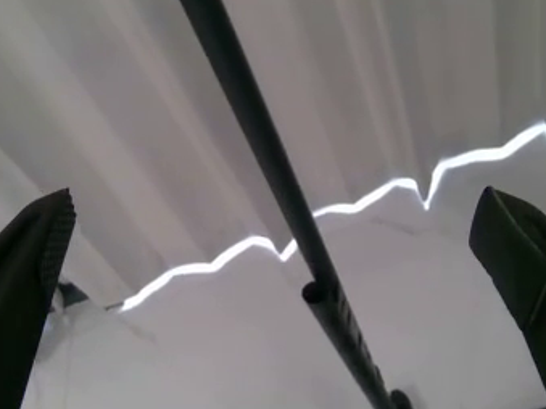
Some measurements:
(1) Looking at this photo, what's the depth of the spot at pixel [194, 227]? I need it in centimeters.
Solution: 139.0 centimeters.
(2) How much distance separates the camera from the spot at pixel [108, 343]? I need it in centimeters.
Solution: 144.4 centimeters.
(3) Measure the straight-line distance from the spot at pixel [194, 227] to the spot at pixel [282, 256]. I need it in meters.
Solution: 0.255 meters.
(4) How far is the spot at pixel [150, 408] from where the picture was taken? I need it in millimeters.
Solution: 1282 millimeters.
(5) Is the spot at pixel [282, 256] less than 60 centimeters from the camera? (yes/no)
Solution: No.
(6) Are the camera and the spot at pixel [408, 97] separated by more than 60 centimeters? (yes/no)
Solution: Yes.
